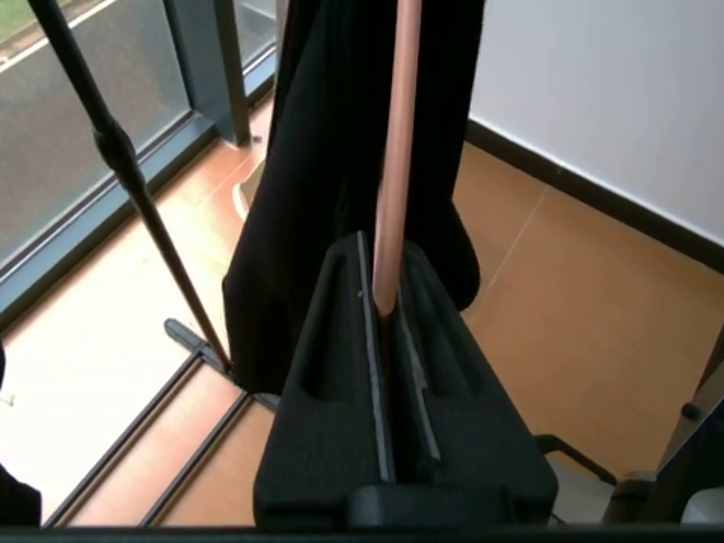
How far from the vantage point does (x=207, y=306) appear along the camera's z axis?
1.28 metres

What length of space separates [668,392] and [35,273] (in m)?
1.63

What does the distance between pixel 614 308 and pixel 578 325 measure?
0.12 m

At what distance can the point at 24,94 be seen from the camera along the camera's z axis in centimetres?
100.5

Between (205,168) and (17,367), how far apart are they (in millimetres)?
755

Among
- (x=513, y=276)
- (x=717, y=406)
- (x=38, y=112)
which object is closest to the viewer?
(x=717, y=406)

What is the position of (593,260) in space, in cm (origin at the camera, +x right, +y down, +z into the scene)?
(66.0, -3.3, 142.9)

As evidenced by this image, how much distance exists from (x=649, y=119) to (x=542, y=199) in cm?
35.6

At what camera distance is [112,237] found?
135.7 centimetres

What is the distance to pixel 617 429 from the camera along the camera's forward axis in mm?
1188

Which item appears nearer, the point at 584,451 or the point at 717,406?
the point at 717,406

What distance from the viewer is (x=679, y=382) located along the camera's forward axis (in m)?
1.26

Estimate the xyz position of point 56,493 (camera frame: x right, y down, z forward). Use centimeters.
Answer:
(-66.1, 48.2, 101.6)

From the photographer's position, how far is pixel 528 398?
1.21 metres

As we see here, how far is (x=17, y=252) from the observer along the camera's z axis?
1.21 m

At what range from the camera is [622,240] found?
1465 millimetres

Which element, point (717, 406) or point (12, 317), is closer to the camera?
point (717, 406)

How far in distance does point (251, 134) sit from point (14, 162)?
2.287 feet

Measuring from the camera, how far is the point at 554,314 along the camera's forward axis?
4.385 ft

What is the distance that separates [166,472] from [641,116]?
142.9 cm

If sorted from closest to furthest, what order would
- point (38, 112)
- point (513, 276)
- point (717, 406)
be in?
point (717, 406)
point (38, 112)
point (513, 276)

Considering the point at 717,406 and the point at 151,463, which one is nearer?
the point at 717,406

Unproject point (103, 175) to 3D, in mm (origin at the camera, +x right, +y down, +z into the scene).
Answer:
(-725, -269, 1331)
